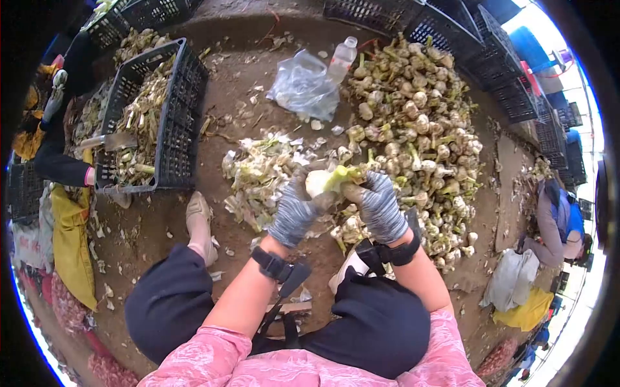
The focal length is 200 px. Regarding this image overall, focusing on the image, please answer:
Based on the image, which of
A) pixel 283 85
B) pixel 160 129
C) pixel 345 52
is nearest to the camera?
pixel 160 129

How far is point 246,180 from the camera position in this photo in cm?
54.1

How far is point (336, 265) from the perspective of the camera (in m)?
0.631

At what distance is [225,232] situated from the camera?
59.7 cm

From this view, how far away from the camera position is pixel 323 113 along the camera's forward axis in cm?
58.6

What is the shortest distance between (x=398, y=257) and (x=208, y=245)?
490mm

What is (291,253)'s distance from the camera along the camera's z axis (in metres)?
0.617

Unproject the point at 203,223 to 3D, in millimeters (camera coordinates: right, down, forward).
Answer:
(-303, 56, 515)

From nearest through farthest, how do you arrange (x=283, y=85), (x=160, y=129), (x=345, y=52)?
(x=160, y=129), (x=345, y=52), (x=283, y=85)

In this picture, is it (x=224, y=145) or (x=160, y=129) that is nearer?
(x=160, y=129)

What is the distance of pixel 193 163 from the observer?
537 millimetres

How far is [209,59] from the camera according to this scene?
1.741 feet

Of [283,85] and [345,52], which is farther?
[283,85]

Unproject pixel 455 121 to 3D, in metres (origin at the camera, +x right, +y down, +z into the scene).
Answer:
(0.469, -0.265, 0.467)

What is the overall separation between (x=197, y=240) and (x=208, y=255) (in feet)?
0.204

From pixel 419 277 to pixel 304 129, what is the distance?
521 mm

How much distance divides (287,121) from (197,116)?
0.991ft

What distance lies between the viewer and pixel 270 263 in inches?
11.14

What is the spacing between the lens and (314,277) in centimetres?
61.6

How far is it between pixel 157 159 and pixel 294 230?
350mm

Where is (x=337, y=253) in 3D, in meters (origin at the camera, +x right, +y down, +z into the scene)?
(0.093, 0.161, 0.627)

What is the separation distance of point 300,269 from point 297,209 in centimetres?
10.3
